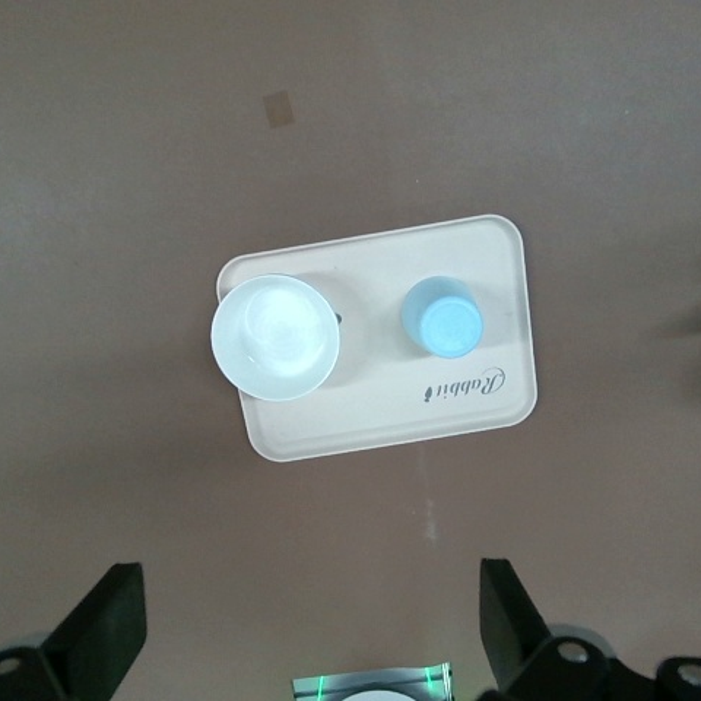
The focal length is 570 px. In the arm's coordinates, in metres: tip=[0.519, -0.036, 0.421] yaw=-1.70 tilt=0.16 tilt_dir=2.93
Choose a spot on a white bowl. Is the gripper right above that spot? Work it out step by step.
White bowl: pixel (276, 327)
Where the gripper would land: (345, 315)
Gap right in the picture ≈ -0.069 m
Gap up in the picture ≈ -0.008 m
Picture right, in the arm's axes = (cos(yaw), sin(yaw)) = (cos(-1.70), sin(-1.70)) = (-0.129, -0.992)
Picture up, in the arm's axes = (-sin(yaw), cos(yaw)) = (0.992, -0.129)
Move = gap right · picture right + gap up · picture up = -0.069 · (-0.129, -0.992) + (-0.008) · (0.992, -0.129) = (0.001, 0.069) m
Goal = tip + move = (0.519, -0.036) + (0.001, 0.069) = (0.520, 0.033) m
Distance to move = √(0.001² + 0.069²) = 0.069 m
Lined up (within 0.02 m)? 0.069 ≥ 0.02, so no
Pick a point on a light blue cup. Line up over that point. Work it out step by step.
Light blue cup: pixel (441, 320)
Where the gripper would land: (345, 315)
Gap right in the picture ≈ 0.086 m
Gap up in the picture ≈ 0.008 m
Picture right, in the arm's axes = (cos(yaw), sin(yaw)) = (cos(-1.70), sin(-1.70)) = (-0.129, -0.992)
Picture up, in the arm's axes = (-sin(yaw), cos(yaw)) = (0.992, -0.129)
Move = gap right · picture right + gap up · picture up = 0.086 · (-0.129, -0.992) + 0.008 · (0.992, -0.129) = (-0.003, -0.086) m
Goal = tip + move = (0.519, -0.036) + (-0.003, -0.086) = (0.516, -0.122) m
Distance to move = √((-0.003)² + (-0.086)²) = 0.086 m
Lined up already (within 0.02 m)? 0.086 ≥ 0.02, so no
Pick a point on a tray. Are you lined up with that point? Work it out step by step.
Tray: pixel (390, 393)
Where the gripper would land: (345, 315)
Gap right in the picture ≈ 0.045 m
Gap up in the picture ≈ -0.083 m
Picture right, in the arm's axes = (cos(yaw), sin(yaw)) = (cos(-1.70), sin(-1.70)) = (-0.129, -0.992)
Picture up, in the arm's axes = (-sin(yaw), cos(yaw)) = (0.992, -0.129)
Move = gap right · picture right + gap up · picture up = 0.045 · (-0.129, -0.992) + (-0.083) · (0.992, -0.129) = (-0.088, -0.034) m
Goal = tip + move = (0.519, -0.036) + (-0.088, -0.034) = (0.431, -0.070) m
Distance to move = √((-0.088)² + (-0.034)²) = 0.094 m
Lined up (within 0.02 m)? 0.094 ≥ 0.02, so no
